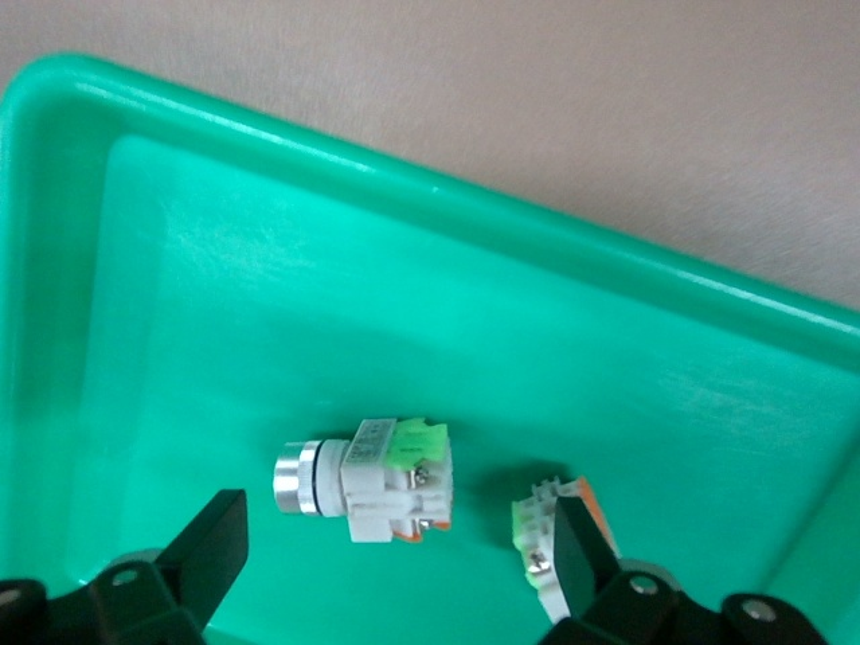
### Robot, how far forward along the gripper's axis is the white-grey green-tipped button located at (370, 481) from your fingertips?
7 mm.

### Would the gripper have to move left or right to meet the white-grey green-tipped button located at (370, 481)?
Left.

